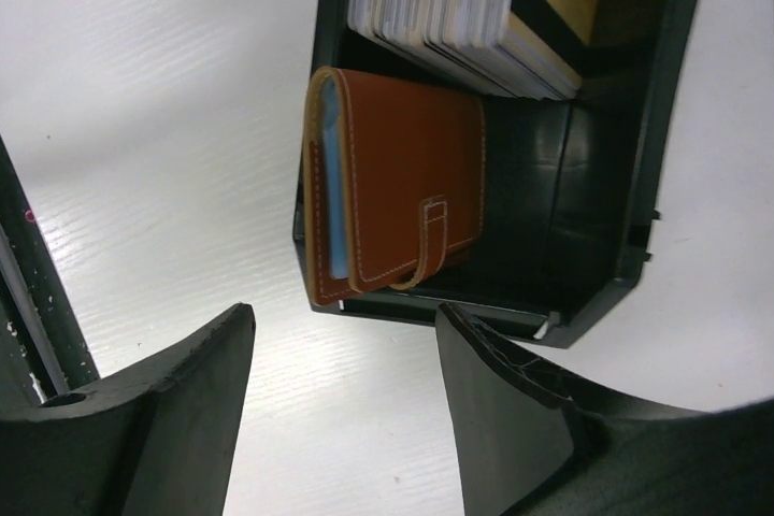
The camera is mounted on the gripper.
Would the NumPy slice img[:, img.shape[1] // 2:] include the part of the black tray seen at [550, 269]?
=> yes
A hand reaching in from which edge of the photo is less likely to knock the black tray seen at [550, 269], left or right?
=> left
